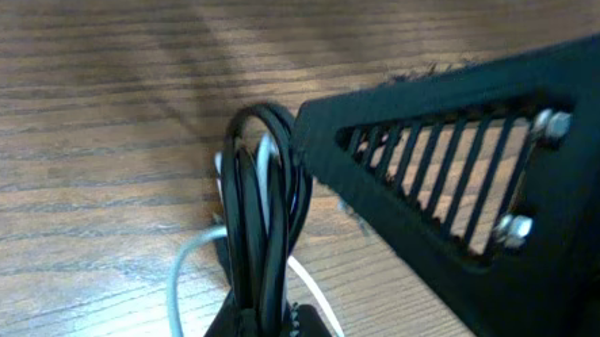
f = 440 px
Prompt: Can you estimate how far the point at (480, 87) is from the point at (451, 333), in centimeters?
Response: ~21.5 centimeters

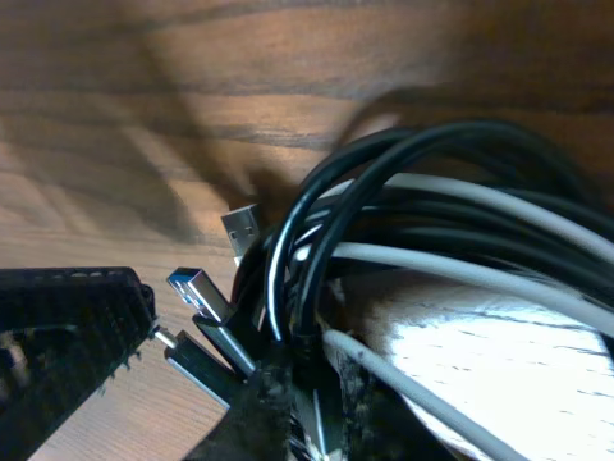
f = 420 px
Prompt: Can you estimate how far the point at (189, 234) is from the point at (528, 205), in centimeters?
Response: ~9.7 centimeters

